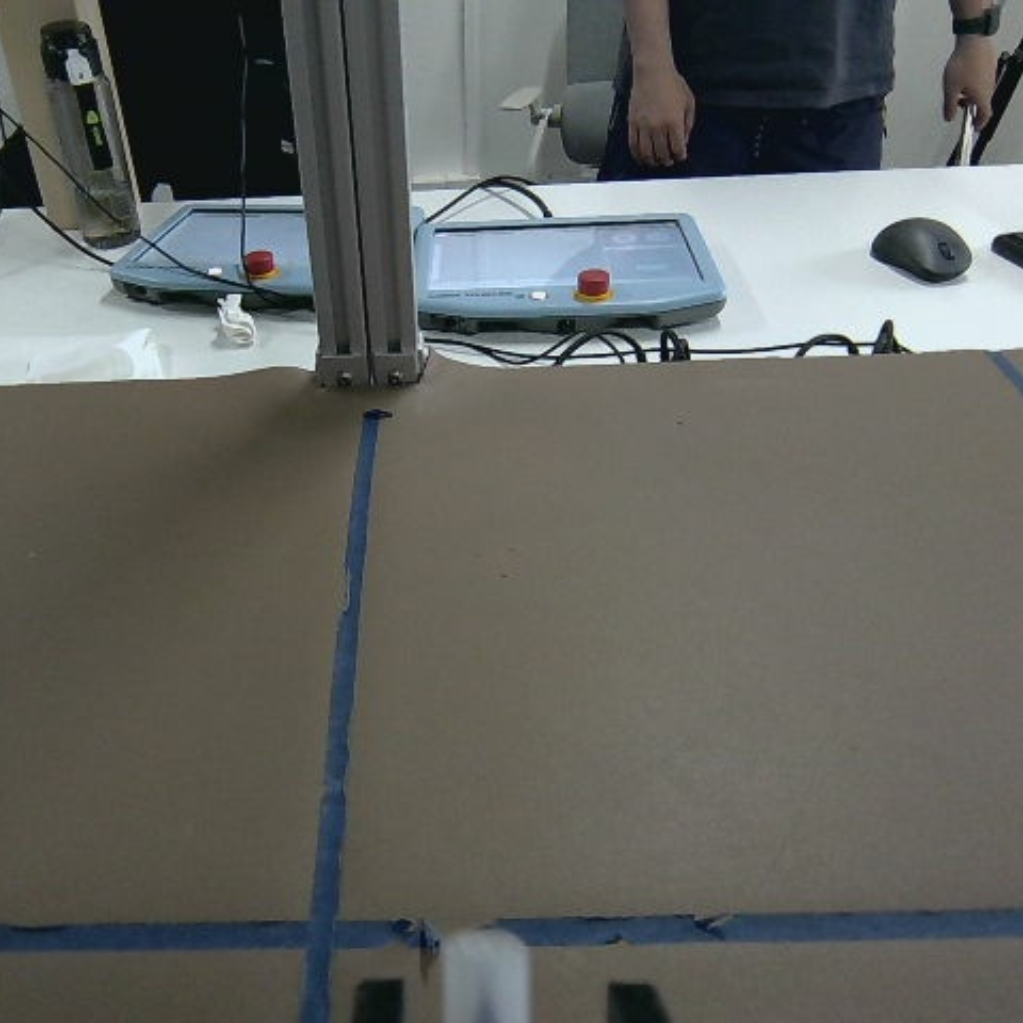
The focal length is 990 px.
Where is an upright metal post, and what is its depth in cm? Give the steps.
Location: (356, 190)
Endpoints: (304, 196), (408, 188)
Apparent size = √((408 - 304)² + (196 - 188)²) = 104 px
True size ≈ 5.9 cm
Depth = focal length × true size / apparent size = 990 × 5.9 / 104 = 56.2 cm
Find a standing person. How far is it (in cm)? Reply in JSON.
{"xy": [783, 77], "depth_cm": 139.4}
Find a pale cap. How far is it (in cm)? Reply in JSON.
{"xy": [486, 977], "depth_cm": 32.1}
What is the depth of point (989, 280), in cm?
97.4
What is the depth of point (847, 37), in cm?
136.8
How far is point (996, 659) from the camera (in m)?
0.423
